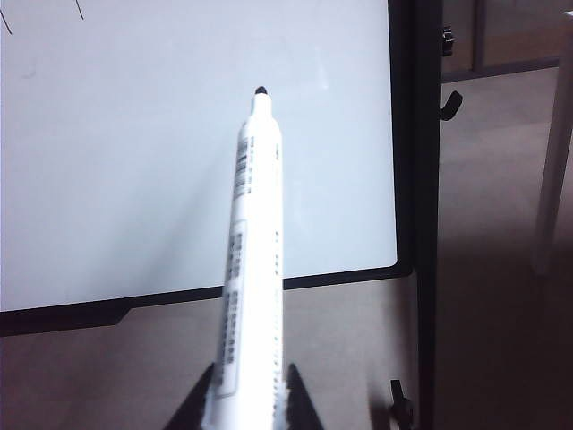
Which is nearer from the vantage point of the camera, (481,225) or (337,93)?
(337,93)

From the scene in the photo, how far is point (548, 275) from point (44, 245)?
1376 mm

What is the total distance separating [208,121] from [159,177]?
76 millimetres

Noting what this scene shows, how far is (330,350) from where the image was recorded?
1.197 m

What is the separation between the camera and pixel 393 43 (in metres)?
0.318

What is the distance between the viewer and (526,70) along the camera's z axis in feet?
9.223

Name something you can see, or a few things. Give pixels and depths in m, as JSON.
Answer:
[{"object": "marker pen", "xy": [252, 260], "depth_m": 0.104}]

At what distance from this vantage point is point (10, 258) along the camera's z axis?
1.444 ft

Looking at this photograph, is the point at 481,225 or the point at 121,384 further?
the point at 481,225

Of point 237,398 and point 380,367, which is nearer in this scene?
point 237,398

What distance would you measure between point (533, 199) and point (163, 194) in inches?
64.62

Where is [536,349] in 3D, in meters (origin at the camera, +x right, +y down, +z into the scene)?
(0.648, 0.360, 1.080)

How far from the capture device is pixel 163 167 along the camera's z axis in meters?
0.381

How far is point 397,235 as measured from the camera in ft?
1.365

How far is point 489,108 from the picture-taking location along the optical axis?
96.43 inches

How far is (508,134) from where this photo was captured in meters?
2.120

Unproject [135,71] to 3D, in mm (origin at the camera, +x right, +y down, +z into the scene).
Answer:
(-128, -117, 336)

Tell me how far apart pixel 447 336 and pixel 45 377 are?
125.2 centimetres
